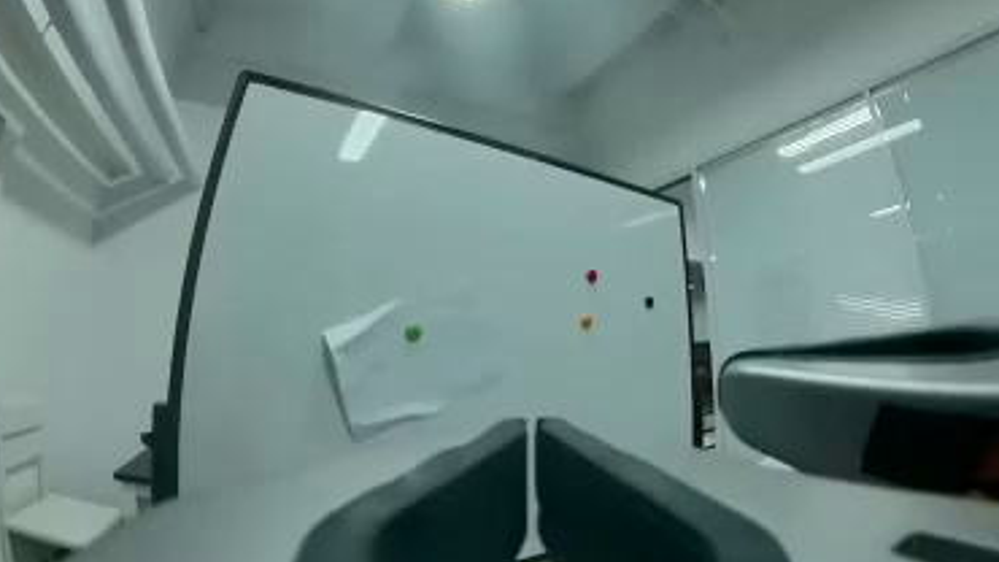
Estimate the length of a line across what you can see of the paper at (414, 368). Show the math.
True size ≈ 21.0 cm
Edge pixels: (392, 301), (430, 414)
Size in the image = √((430 − 392)² + (414 − 301)²) = 119 px
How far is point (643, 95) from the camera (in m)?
2.937
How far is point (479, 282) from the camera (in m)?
0.790
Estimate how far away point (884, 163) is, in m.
1.522
